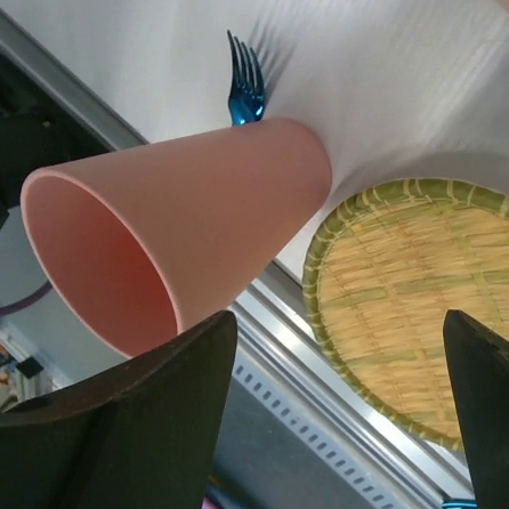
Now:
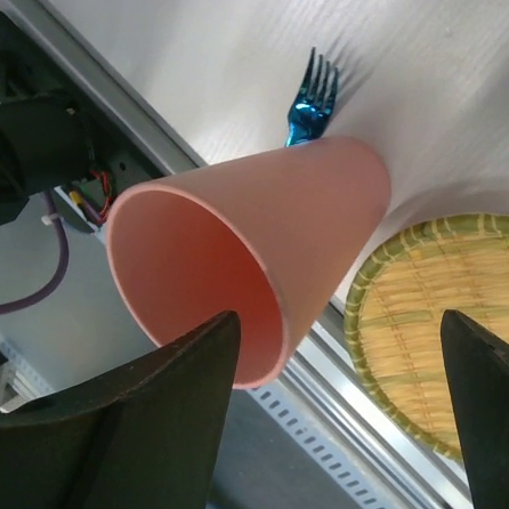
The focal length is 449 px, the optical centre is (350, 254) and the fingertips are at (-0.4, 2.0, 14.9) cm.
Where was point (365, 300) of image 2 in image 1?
[320, 281]
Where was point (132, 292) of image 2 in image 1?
[65, 286]
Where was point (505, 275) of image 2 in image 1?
[445, 242]
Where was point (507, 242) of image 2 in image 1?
[438, 207]
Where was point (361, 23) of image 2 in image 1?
[275, 1]
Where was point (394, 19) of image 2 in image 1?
out of view
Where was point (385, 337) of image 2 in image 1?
[346, 317]
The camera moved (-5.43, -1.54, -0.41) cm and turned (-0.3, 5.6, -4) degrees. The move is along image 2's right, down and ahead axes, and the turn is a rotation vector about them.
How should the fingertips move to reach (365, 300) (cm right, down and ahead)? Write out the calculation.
Match in image 1: (320, 281)
Lens distortion: small
With the camera's turn undone = (320, 281) rotated by (0.3, -5.6, 4) degrees = (274, 275)
Parallax in x = 274 - 365 = -91 px
Pixels from centre = 274 - 350 = -76 px
Depth = (focal length * move right - pixels from centre * move ahead) / parallax = (449 * (-5.43) - (-76) * (-0.41)) / (-91) = (-2438.07 - 31.16) / (-91) = -2469.23 / (-91) = 27.1 cm
Right of the camera = (x - centre x) * depth / focal length = (365 - 350) * 27.1 / 449 = 0.9 cm
Down from the camera = (y - centre y) * depth / focal length = (300 - 254) * 27.1 / 449 = 2.8 cm
Offset = (right, down, depth) - fingertips = (0.9, 2.8, 27.1) - (-0.4, 2.0, 14.9) = (1.3, 0.8, 12.2) cm
Would the fingertips close on that exact spot? no
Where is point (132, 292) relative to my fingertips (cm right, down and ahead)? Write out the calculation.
Match in image 1: (65, 286)
Lens distortion: small
With the camera's turn undone = (65, 286) rotated by (0.3, -5.6, 4) degrees = (-2, 263)
Parallax in x = -2 - 132 = -134 px
Pixels from centre = -2 - 350 = -352 px
Depth = (focal length * move right - pixels from centre * move ahead) / parallax = (449 * (-5.43) - (-352) * (-0.41)) / (-134) = (-2438.07 - 144.32) / (-134) = -2582.39 / (-134) = 19.3 cm
Right of the camera = (x - centre x) * depth / focal length = (132 - 350) * 19.3 / 449 = -9.4 cm
Down from the camera = (y - centre y) * depth / focal length = (292 - 254) * 19.3 / 449 = 1.6 cm
Offset = (right, down, depth) - fingertips = (-9.4, 1.6, 19.3) - (-0.4, 2.0, 14.9) = (-9.0, -0.4, 4.4) cm
Would the fingertips close on that exact spot? no
